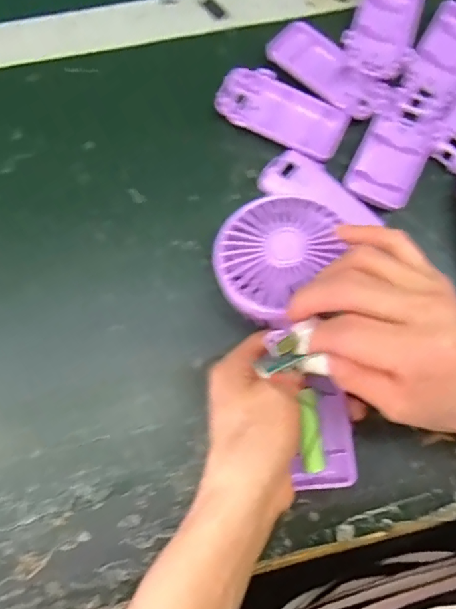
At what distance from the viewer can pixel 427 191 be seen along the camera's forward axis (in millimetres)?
374

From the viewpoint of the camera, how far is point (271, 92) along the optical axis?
1.236 ft

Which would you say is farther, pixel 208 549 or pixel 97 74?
pixel 97 74

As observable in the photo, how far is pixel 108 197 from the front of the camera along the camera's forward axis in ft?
1.16

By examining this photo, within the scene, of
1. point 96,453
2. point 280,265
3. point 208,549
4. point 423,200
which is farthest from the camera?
point 423,200

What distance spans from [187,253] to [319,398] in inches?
5.50

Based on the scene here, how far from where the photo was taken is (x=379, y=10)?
397mm

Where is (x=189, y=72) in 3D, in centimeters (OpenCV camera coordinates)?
(-3.1, -18.6, 38.6)

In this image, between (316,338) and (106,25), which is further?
(106,25)

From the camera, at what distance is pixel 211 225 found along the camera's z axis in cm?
36.0

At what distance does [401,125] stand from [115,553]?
370 mm

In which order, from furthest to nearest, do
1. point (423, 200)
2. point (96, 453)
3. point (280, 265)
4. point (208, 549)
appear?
point (423, 200) > point (96, 453) > point (280, 265) > point (208, 549)

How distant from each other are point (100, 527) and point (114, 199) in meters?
0.23

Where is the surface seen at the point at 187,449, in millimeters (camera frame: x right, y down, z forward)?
(-27, 97, 325)

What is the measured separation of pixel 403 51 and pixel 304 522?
0.35 meters

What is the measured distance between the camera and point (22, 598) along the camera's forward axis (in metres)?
0.31

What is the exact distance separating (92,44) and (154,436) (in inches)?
12.11

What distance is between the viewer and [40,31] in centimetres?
38.1

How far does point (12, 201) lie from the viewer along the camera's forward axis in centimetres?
35.2

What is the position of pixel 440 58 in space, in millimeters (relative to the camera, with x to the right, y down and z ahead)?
(174, -202, 397)

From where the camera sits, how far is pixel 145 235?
0.35 metres

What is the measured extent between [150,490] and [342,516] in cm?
12.8

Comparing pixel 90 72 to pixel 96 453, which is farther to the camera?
pixel 90 72
